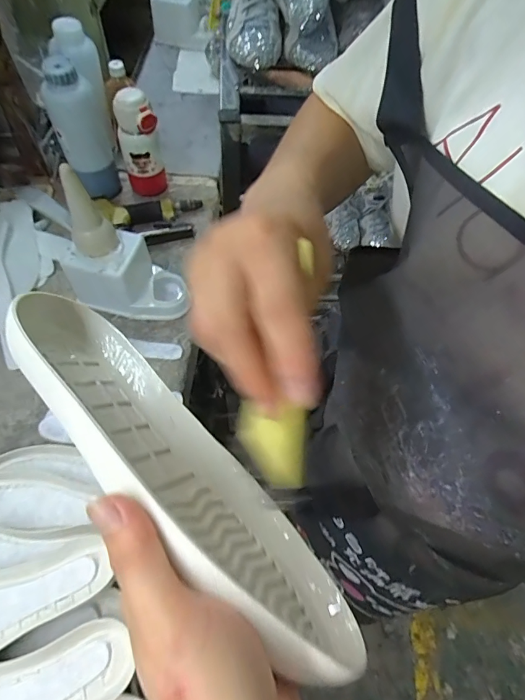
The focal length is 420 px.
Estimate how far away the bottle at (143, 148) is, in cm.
83.8
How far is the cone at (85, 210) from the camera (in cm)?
63.7
